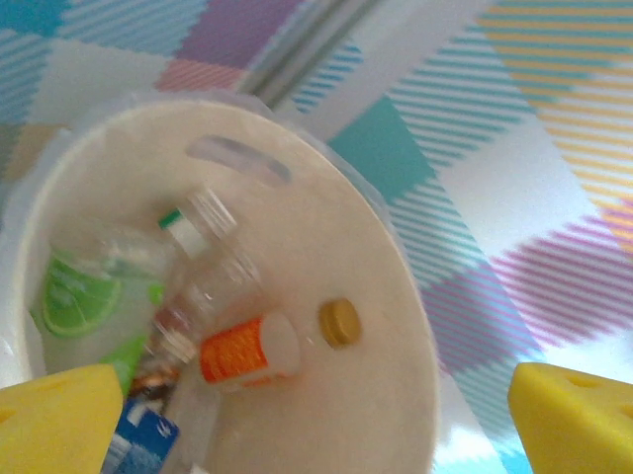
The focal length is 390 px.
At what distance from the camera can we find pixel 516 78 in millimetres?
294

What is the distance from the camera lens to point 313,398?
331 millimetres

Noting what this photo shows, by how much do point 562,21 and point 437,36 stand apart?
8.7 cm

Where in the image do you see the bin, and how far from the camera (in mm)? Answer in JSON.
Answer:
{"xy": [382, 395], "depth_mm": 282}

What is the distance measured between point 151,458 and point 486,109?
360 mm

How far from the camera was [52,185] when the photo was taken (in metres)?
0.149

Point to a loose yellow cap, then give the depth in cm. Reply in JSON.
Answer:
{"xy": [340, 322], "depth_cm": 31.0}

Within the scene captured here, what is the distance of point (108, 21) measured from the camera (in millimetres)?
247

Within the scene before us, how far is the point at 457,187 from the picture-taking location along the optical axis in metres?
0.336

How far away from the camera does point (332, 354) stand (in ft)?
1.082

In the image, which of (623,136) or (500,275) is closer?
(623,136)

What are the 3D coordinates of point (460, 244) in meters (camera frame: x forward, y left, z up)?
(0.346, -0.134, -0.005)

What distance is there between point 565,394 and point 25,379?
14.7cm

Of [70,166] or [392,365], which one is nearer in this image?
[70,166]

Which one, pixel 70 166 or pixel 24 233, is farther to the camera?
pixel 70 166

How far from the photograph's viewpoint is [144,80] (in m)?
0.315

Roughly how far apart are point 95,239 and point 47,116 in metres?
0.149

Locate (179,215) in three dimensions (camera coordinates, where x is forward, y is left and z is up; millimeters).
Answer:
(297, 101, 17)

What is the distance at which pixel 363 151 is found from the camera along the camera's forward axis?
0.377 m
